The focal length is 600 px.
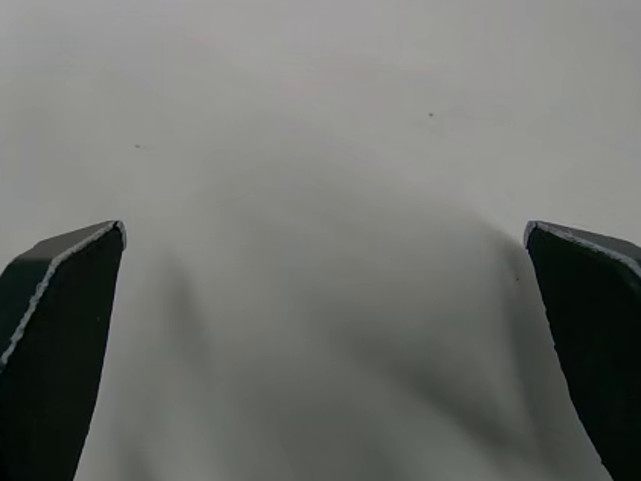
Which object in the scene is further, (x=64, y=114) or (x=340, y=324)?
(x=64, y=114)

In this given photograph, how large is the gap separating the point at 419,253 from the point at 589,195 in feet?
0.11

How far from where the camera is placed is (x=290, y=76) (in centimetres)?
15.4

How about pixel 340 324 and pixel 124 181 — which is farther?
pixel 124 181

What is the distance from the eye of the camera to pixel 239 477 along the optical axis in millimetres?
114

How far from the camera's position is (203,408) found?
0.12m

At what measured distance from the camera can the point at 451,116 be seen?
0.13 meters

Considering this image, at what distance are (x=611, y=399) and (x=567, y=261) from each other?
0.02 meters

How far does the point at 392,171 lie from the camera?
133 mm

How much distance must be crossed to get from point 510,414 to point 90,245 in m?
0.07

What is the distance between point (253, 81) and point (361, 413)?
90 millimetres

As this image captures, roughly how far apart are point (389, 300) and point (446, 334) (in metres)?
0.01

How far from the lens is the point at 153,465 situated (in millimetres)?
119

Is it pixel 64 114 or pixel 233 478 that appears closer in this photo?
pixel 233 478

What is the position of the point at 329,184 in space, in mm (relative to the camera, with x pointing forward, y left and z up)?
(137, -2, 13)

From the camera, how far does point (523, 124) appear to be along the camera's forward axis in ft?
0.42

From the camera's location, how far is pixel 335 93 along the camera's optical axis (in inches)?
5.80

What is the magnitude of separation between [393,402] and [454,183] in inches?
1.83

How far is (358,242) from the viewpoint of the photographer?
0.422 feet

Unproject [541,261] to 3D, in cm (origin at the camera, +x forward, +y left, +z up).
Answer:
(9.7, -3.4, -0.3)

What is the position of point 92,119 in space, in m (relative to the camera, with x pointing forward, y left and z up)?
(0.175, 0.069, 0.036)
